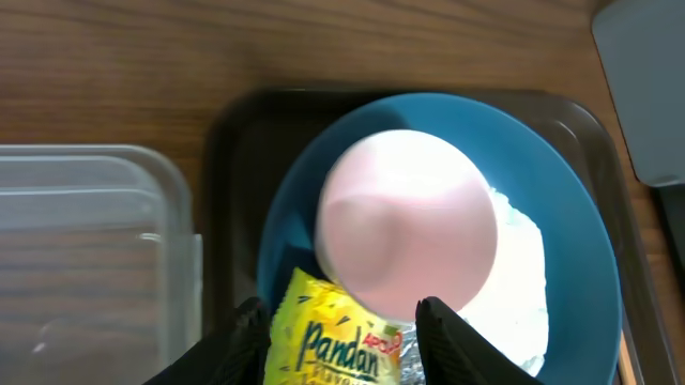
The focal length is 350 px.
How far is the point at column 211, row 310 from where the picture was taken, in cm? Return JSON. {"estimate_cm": 19}
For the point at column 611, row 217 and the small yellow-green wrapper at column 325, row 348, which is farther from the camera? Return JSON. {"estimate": "point at column 611, row 217"}
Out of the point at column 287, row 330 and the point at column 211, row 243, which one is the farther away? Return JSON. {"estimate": "point at column 211, row 243"}
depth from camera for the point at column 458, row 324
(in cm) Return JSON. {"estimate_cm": 7}
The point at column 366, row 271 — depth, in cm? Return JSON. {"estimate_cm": 13}
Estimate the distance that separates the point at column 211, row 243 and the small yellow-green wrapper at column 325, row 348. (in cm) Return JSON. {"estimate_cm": 9}
